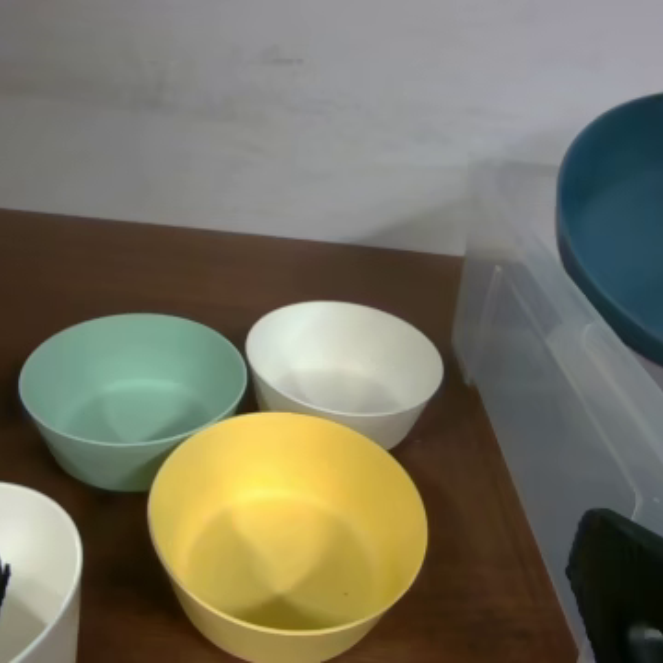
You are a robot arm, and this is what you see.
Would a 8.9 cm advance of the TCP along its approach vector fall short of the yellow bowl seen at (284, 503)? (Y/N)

Y.

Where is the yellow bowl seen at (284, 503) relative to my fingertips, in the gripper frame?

Left by 0.4 cm; down by 14.2 cm; forward by 16.7 cm.

